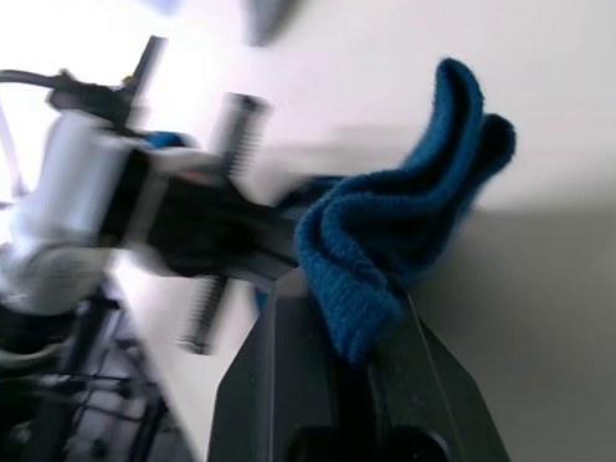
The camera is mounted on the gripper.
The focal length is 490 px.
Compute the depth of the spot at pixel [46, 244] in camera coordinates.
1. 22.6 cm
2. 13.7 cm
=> 1
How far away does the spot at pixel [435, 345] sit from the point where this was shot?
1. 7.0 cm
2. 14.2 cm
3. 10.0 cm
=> 1
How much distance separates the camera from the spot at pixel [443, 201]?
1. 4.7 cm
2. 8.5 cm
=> 2
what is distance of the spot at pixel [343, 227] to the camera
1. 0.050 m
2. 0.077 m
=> 2
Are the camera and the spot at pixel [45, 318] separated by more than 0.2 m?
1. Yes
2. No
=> 1
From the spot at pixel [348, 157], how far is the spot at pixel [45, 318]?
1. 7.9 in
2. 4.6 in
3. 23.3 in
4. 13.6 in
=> 1
